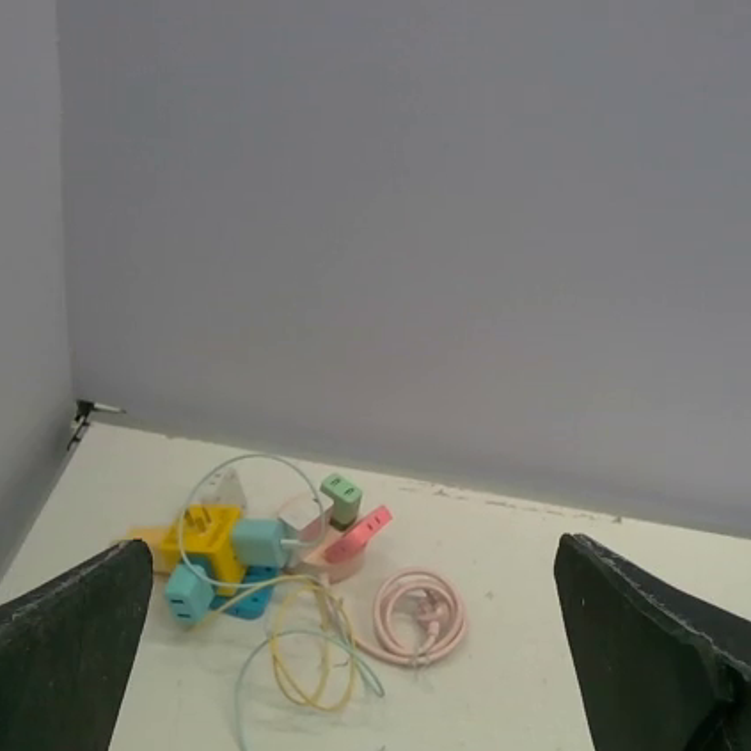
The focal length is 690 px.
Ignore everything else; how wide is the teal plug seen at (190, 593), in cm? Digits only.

4.3

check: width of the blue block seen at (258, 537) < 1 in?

No

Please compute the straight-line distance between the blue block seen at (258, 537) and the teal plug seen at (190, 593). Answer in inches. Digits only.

3.0

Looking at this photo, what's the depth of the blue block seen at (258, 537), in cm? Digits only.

62.0

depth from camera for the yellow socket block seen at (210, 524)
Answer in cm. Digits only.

63.0

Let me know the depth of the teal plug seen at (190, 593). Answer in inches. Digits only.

22.7

